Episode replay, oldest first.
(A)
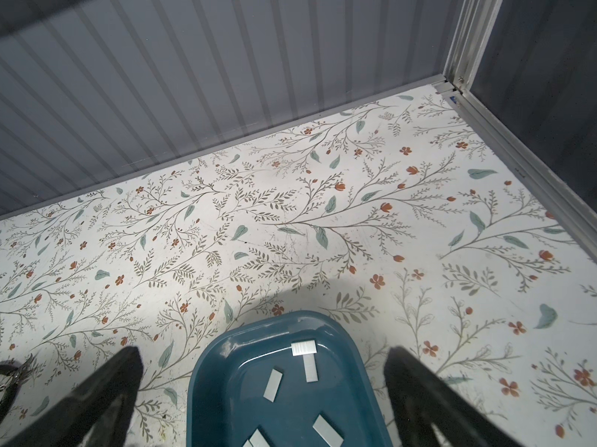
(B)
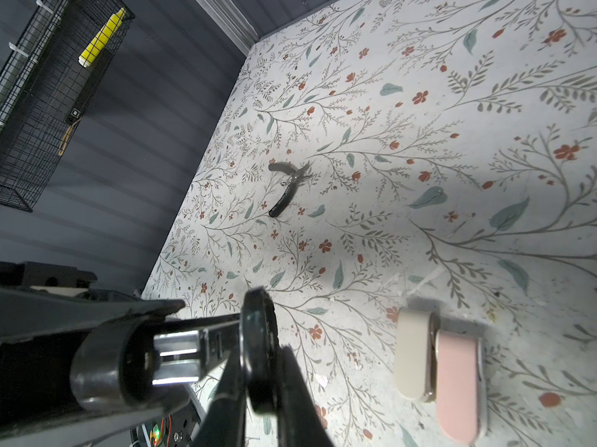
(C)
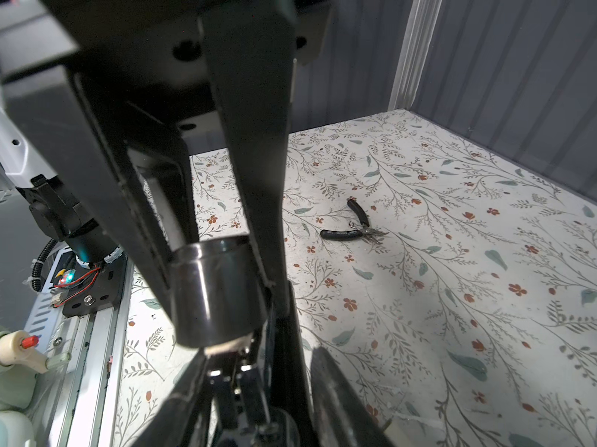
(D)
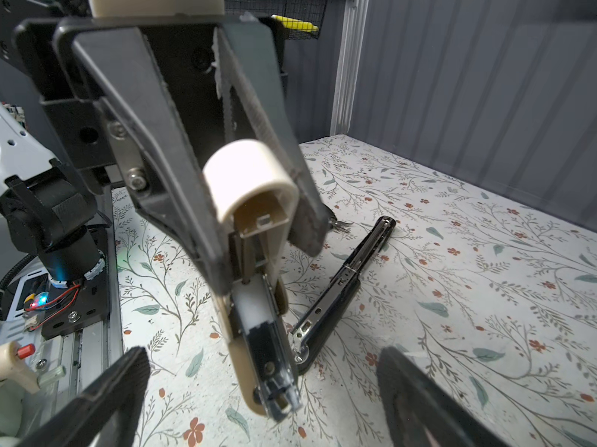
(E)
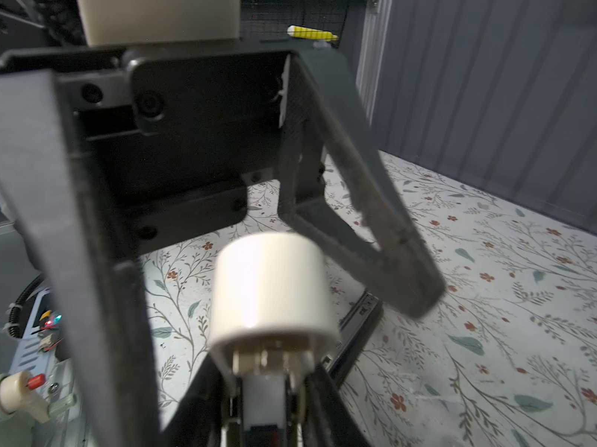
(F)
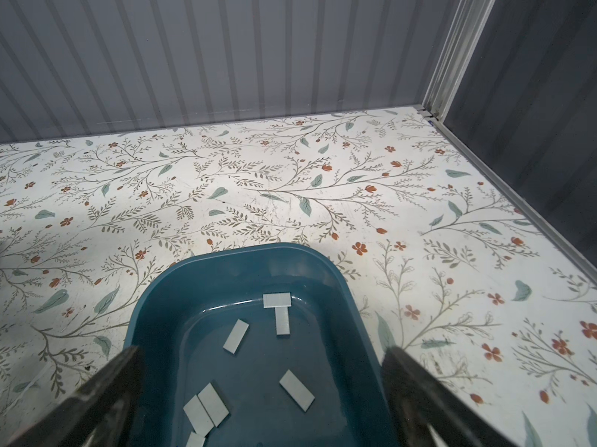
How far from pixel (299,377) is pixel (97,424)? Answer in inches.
6.8 inches.
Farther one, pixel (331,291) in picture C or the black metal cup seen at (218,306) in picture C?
Pixel (331,291) in picture C.
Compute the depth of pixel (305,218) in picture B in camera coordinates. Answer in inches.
14.3 inches.
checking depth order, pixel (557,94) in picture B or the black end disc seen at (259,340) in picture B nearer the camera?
The black end disc seen at (259,340) in picture B.
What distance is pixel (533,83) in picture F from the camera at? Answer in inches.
15.9 inches.
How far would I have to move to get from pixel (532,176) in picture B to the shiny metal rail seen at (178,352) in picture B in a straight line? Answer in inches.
11.3 inches.
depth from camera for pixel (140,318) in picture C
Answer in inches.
11.6 inches.
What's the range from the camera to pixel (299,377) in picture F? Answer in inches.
8.3 inches.
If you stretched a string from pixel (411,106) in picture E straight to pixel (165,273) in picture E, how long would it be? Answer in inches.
28.6 inches.
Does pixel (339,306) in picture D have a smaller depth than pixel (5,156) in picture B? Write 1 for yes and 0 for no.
1
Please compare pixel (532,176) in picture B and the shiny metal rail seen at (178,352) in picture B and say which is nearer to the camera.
The shiny metal rail seen at (178,352) in picture B.
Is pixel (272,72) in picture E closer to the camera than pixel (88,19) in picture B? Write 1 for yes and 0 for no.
1
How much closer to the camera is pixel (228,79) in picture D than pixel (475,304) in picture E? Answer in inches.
10.8 inches.
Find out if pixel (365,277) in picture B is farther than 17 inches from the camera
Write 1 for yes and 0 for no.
0
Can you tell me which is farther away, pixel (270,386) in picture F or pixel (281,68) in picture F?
Pixel (281,68) in picture F.
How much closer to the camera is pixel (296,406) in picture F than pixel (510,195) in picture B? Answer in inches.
1.6 inches.
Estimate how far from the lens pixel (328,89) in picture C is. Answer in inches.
26.7 inches.
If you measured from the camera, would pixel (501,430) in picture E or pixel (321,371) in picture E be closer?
Pixel (321,371) in picture E.
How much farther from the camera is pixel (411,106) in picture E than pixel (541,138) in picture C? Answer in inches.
7.5 inches.
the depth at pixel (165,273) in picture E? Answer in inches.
14.6 inches.
